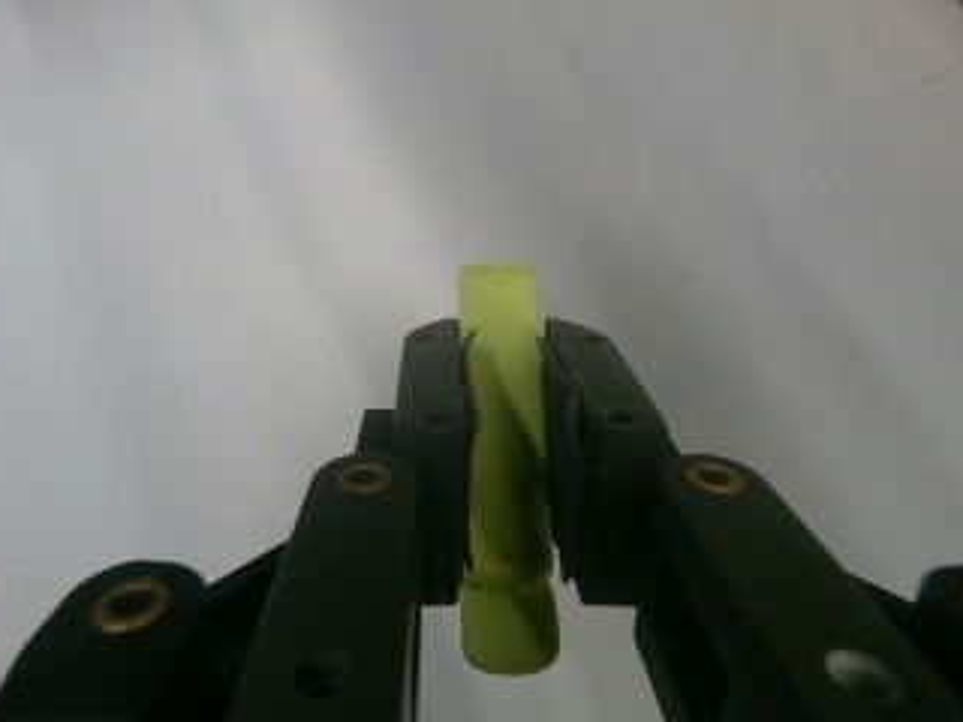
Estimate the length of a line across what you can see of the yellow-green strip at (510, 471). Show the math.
Real span: about 5.5 cm
Edges: (510, 266), (510, 675)
Span in the image = 675 - 266 = 409 px
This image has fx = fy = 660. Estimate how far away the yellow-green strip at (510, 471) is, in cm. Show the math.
Depth = focal length * real span / span in the image = 660 * 5.5 / 409 = 8.9 cm
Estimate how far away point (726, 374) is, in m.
0.15
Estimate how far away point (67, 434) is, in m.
0.15
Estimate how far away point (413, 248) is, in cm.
16.3
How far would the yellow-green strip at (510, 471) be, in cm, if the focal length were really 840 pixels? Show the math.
Depth = focal length * real span / span in the image = 840 * 5.5 / 409 = 11.3 cm
